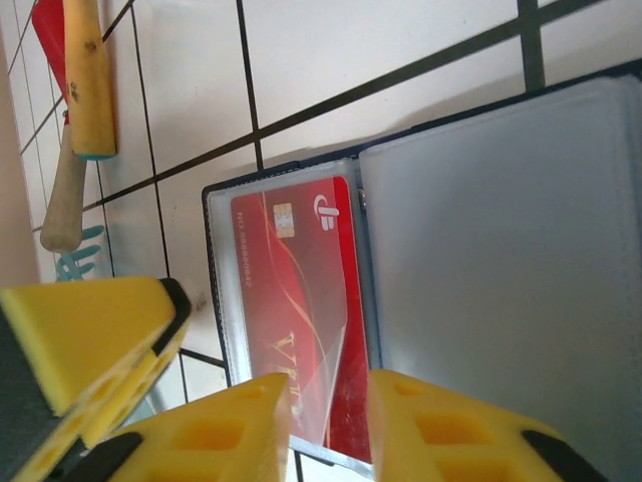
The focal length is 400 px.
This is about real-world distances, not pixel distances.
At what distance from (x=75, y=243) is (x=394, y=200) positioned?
9.39 inches

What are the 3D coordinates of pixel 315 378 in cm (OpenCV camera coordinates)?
(-0.2, 4.3, 12.7)

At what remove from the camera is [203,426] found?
70 millimetres

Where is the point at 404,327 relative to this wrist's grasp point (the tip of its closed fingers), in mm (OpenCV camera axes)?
(19, -14, 7)

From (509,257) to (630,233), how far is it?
0.020 m

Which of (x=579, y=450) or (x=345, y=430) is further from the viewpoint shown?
(x=345, y=430)

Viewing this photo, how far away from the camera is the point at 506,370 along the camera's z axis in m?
0.082

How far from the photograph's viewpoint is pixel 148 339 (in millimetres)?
115

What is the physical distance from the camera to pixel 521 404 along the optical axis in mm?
82

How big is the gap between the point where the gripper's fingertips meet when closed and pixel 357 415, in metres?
0.029

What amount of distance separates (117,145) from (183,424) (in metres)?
0.243

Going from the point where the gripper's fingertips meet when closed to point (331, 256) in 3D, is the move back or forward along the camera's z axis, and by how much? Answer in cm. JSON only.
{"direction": "forward", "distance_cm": 2.2}

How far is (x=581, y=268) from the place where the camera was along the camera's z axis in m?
0.068

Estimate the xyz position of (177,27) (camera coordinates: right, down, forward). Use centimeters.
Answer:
(-6.9, -10.4, 18.8)

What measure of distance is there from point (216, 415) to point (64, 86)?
323 millimetres

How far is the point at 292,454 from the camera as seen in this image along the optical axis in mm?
163

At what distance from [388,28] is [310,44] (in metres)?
0.031

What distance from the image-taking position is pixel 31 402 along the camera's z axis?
0.095 m

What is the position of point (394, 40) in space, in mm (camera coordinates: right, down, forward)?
(20, -55, 106)

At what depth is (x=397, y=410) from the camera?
70mm

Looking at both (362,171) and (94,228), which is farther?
(94,228)

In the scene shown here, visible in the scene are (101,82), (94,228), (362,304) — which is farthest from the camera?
(94,228)

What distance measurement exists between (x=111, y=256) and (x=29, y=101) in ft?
0.888

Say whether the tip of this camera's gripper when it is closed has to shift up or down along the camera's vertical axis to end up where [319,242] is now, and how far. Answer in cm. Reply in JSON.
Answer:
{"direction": "up", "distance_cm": 3.5}

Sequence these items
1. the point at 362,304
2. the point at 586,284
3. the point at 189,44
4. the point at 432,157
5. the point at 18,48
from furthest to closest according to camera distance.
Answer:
the point at 18,48
the point at 189,44
the point at 362,304
the point at 432,157
the point at 586,284

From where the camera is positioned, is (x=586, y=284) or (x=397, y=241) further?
(x=397, y=241)

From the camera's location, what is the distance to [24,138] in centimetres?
48.1
